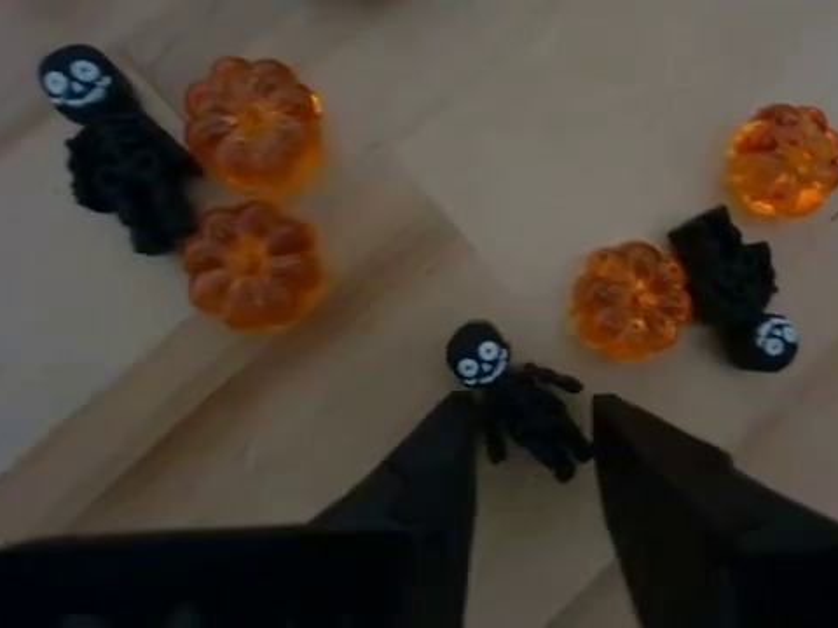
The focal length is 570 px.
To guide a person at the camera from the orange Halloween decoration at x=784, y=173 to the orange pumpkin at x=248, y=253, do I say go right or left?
left

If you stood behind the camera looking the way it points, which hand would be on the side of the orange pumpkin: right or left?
left

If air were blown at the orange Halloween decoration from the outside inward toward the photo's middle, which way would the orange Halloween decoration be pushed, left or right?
left

